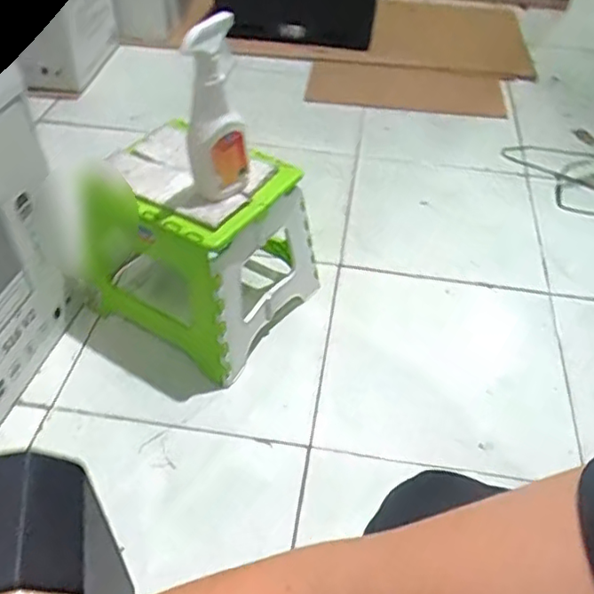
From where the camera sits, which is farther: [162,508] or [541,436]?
[541,436]

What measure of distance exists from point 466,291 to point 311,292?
0.969ft

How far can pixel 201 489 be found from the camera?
0.87 m

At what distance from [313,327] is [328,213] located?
0.852 feet

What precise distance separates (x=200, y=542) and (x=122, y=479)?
150mm

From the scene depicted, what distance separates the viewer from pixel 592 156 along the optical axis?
1498 mm

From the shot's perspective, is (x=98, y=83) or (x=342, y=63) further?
(x=342, y=63)

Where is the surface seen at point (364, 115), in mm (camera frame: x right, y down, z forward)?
(175, -469, 1585)

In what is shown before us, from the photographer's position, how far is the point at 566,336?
1092 millimetres

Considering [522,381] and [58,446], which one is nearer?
[58,446]

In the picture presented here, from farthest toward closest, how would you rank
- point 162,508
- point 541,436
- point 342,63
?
point 342,63, point 541,436, point 162,508

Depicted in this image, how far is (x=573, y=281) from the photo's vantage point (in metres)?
1.30

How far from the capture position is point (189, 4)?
177.1cm

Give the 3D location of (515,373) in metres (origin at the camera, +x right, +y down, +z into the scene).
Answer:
(0.365, 0.128, 1.026)

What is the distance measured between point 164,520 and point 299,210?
0.51 meters

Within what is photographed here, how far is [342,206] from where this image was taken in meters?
1.24

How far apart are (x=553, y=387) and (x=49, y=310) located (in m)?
0.83

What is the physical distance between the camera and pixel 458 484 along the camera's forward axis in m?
0.51

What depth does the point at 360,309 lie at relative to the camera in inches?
42.53

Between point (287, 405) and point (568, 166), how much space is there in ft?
3.14

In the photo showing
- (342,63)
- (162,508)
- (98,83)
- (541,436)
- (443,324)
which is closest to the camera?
(162,508)

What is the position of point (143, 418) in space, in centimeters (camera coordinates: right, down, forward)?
(-23.5, 18.6, 94.6)

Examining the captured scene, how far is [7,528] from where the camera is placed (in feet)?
1.25
